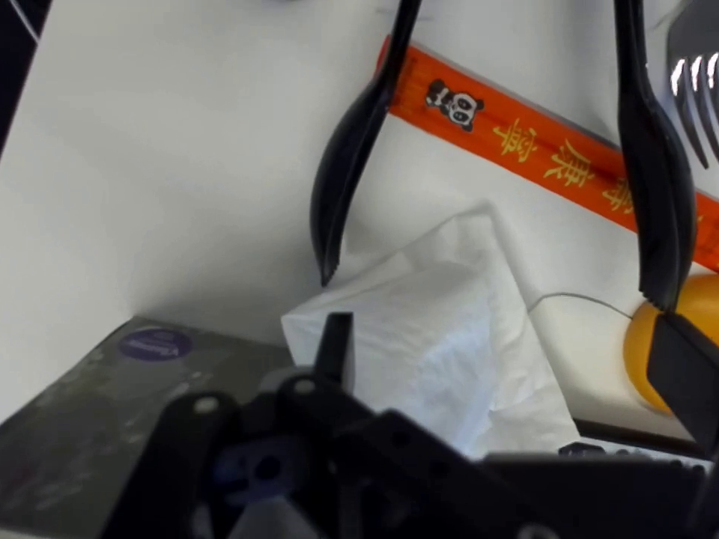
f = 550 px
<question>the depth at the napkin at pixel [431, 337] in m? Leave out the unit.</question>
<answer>0.211</answer>
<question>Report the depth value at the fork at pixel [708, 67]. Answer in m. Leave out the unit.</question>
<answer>0.217</answer>
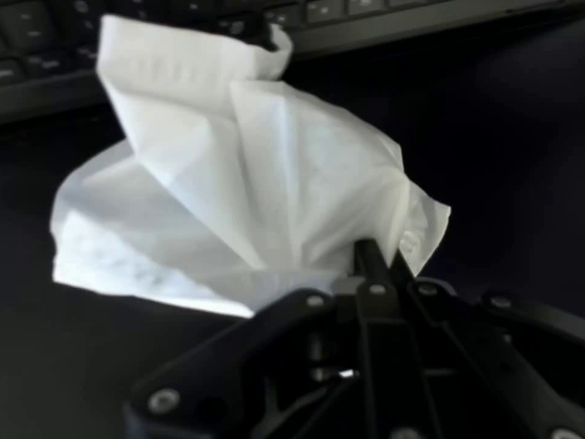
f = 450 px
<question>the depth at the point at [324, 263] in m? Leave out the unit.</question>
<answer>0.171</answer>
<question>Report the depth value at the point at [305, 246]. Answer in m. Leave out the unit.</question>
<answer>0.171</answer>
